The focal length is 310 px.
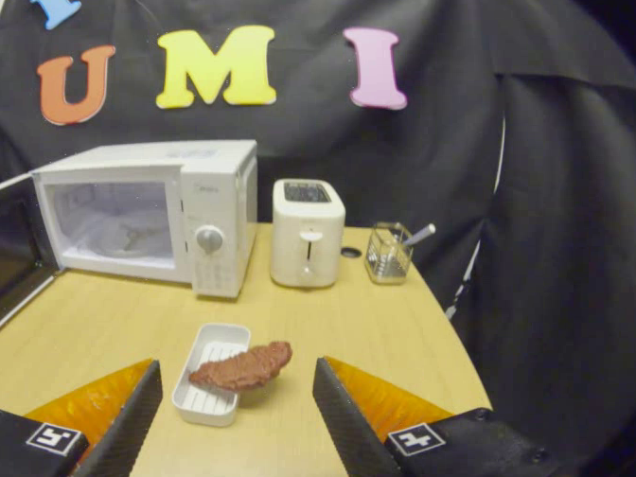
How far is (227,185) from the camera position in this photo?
379 mm

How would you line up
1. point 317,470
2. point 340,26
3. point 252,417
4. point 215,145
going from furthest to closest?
1. point 340,26
2. point 215,145
3. point 252,417
4. point 317,470

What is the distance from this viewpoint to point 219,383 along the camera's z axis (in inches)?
10.51

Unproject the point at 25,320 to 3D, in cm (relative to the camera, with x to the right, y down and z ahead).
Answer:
(-47.1, 15.9, 30.7)

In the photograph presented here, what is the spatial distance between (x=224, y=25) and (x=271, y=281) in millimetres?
839

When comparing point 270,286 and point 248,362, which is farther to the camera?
point 270,286

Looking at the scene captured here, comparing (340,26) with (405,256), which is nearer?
(405,256)

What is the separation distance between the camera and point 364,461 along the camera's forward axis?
73 millimetres

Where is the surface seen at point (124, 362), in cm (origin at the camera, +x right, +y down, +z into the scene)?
(-24.4, 19.0, 30.8)

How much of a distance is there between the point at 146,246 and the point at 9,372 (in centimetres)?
36.9

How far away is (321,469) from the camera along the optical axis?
22.5 cm

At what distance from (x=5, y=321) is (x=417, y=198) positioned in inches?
42.58

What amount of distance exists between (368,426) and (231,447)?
251mm

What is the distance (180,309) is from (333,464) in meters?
0.35

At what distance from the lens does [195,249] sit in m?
0.41

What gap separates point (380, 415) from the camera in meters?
0.09

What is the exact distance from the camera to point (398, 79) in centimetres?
77.2

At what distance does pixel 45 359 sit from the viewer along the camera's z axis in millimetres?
261

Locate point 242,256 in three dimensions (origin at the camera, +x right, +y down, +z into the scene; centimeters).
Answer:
(-12.4, 3.3, 48.9)

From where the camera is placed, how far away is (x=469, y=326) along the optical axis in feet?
3.32

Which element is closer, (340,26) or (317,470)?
(317,470)

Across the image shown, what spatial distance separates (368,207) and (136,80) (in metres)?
0.82

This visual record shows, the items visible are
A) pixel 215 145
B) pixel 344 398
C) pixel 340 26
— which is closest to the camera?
pixel 344 398
